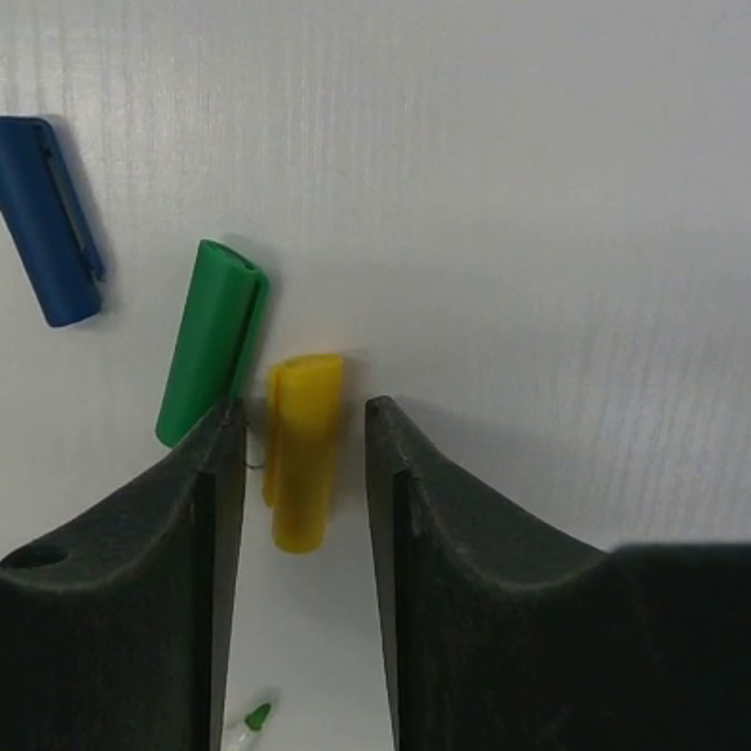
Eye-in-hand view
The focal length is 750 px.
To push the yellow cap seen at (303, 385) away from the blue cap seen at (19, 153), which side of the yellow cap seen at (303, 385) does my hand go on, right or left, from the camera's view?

left

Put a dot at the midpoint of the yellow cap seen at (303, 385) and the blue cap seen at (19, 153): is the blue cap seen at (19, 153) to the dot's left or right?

left

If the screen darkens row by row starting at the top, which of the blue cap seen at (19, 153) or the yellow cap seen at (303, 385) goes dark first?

the blue cap

